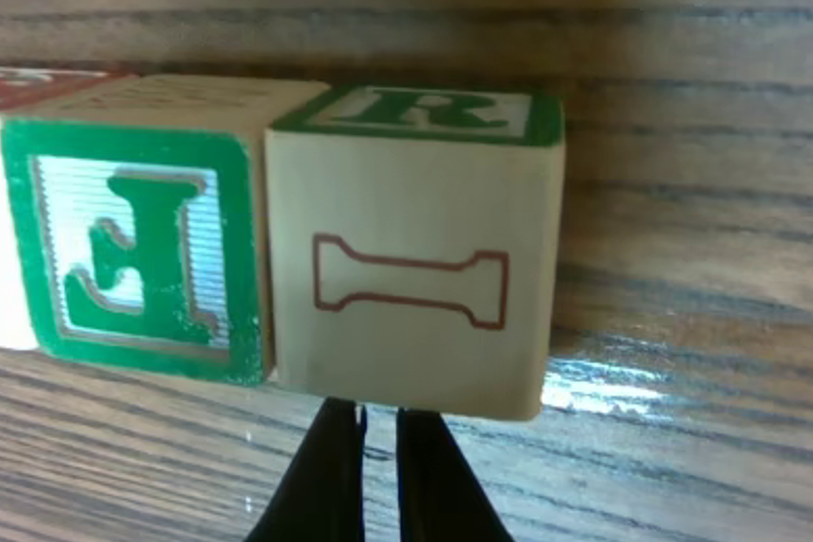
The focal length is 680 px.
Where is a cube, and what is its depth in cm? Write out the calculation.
Pixel: (413, 169)
Endpoints: (272, 243), (555, 258)
Size in pixels = sqrt((555 - 272)^2 + (258 - 243)^2) = 283 px
True size ≈ 2.9 cm
Distance from the camera = focal length * true size / size in pixels = 680 * 2.9 / 283 = 7.0 cm
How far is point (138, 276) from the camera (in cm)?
7.6
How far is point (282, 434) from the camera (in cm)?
11.6
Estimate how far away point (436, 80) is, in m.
0.092
